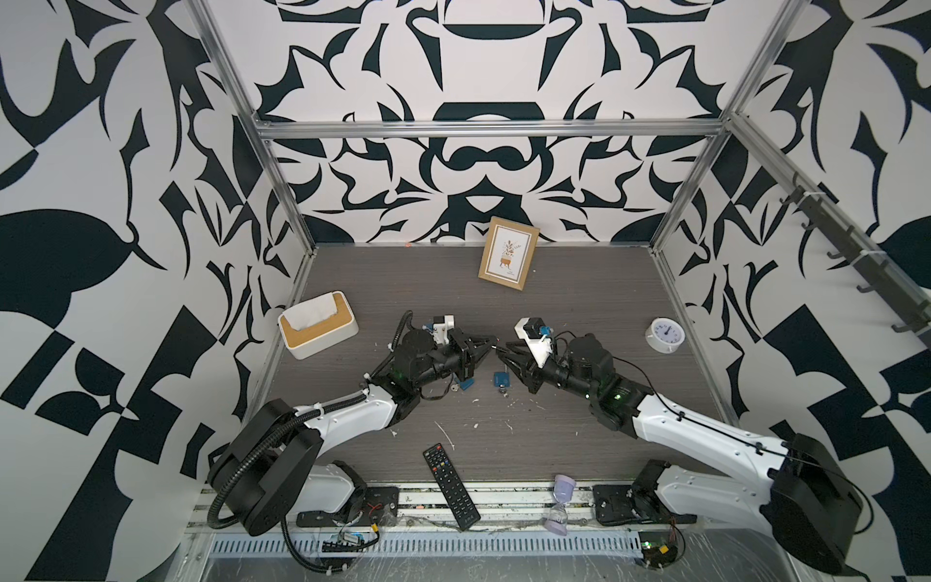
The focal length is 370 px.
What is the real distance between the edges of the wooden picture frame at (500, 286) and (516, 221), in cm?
19.9
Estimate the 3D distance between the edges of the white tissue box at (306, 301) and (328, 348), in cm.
13.7
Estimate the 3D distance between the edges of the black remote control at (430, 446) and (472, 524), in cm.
17.2
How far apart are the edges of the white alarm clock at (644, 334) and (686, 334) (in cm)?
11.1
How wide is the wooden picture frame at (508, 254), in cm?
15.3
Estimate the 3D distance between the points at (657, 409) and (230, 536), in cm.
83.2
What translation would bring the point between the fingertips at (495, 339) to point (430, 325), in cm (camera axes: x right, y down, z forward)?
-13.9, -2.9, 0.8
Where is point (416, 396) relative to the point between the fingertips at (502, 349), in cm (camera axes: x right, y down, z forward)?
-16.5, 6.2, -11.4
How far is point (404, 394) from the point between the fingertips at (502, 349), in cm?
23.0
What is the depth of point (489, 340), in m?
0.784
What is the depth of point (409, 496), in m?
0.771
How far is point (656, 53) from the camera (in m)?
0.833
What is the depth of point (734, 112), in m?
0.907
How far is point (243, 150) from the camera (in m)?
0.943
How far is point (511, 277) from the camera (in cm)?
111.3
